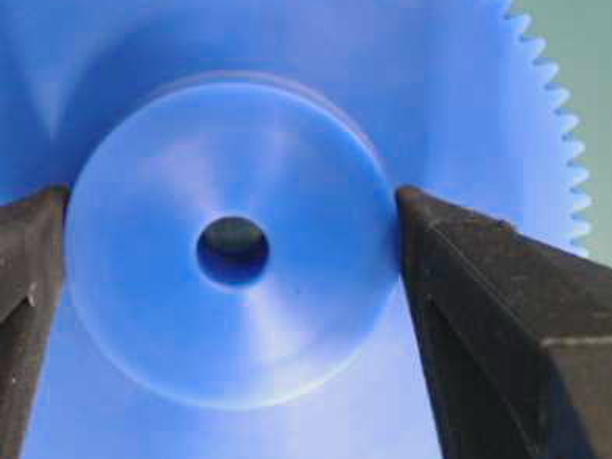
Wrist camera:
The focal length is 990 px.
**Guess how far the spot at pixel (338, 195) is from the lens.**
0.155 metres

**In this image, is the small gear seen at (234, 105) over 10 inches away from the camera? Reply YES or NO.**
NO

